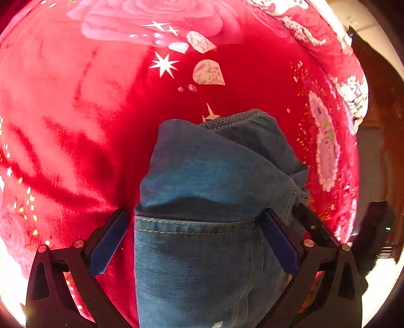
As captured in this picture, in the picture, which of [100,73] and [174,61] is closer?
[100,73]

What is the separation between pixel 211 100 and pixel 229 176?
8.0 centimetres

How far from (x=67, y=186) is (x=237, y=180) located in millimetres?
116

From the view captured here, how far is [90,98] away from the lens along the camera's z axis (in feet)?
0.30

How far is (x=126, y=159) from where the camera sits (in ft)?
0.34

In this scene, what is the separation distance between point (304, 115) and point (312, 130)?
0.04 metres

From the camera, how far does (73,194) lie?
0.08 m

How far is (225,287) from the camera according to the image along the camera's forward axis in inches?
3.13

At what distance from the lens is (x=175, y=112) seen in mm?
120

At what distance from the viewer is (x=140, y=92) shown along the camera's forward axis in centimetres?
10.9

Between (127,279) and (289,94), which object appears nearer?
(127,279)

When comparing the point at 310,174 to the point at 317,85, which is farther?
the point at 317,85

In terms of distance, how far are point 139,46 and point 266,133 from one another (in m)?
0.14

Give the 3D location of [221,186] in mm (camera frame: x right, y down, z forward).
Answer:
(16, 12, 88)

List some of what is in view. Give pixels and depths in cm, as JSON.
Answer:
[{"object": "red bed", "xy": [75, 126], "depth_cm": 8.8}, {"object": "folded pants", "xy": [206, 227], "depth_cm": 8.5}]

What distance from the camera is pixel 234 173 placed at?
9.0 centimetres

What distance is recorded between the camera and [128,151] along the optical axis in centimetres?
10.4

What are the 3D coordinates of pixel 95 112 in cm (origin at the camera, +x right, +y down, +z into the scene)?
(-7.4, -4.0, 9.5)
